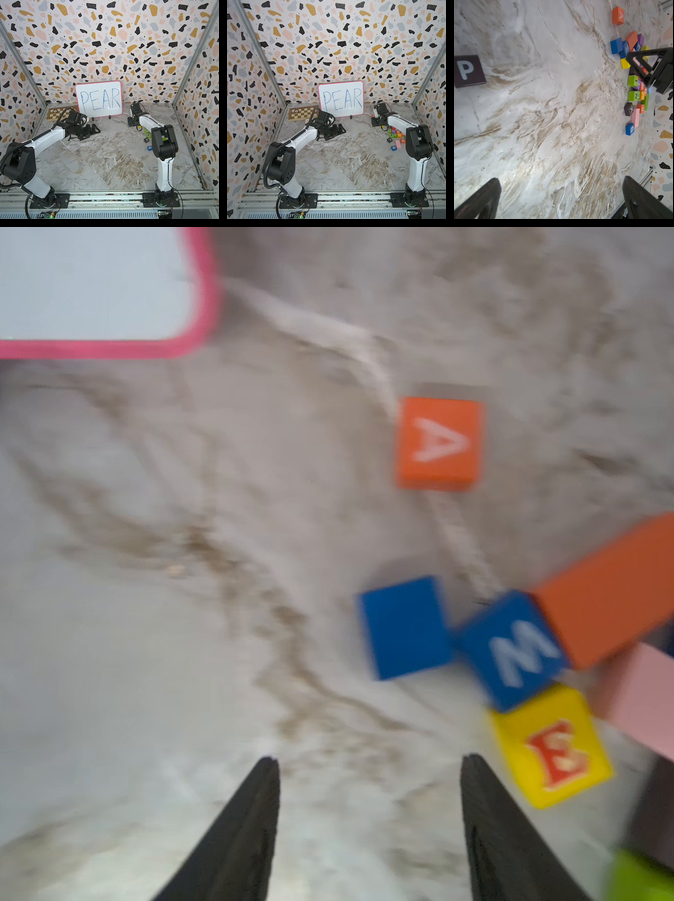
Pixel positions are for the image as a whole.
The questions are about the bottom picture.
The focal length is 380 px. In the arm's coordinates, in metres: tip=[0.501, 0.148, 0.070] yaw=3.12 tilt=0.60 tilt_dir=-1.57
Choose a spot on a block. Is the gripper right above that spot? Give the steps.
Block: pixel (439, 443)
Going straight down, the gripper lands at: (375, 723)
Offset right in the picture ≈ 0.023 m
Offset up in the picture ≈ 0.096 m
Picture right, in the arm's axes = (cos(yaw), sin(yaw)) = (cos(3.12), sin(3.12)) = (-1.000, 0.022)
Picture up, in the arm's axes = (-sin(yaw), cos(yaw)) = (-0.022, -1.000)
Move = offset right · picture right + offset up · picture up = 0.023 · (-1.000, 0.022) + 0.096 · (-0.022, -1.000) = (-0.025, -0.095) m
Target = tip + move = (0.501, 0.148) + (-0.025, -0.095) = (0.476, 0.053) m
Distance to move = √((-0.025)² + (-0.095)²) = 0.098 m
Lined up (within 0.02 m)? 0.098 ≥ 0.02, so no
